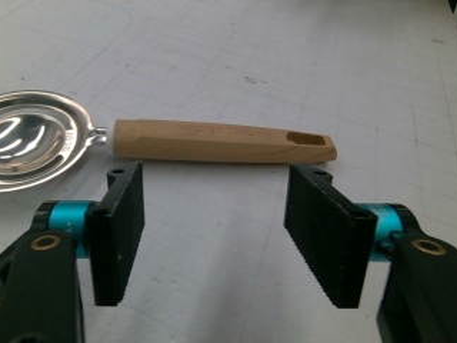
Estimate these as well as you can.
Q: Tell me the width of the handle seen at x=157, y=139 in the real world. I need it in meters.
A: 0.020 meters
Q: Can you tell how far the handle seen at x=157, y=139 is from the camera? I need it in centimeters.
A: 15.8 centimeters
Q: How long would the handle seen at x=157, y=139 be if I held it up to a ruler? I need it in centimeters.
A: 11.7 centimeters
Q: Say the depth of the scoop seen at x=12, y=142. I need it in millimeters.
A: 159 millimeters
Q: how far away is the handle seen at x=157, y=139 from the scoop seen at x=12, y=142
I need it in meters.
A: 0.075 meters
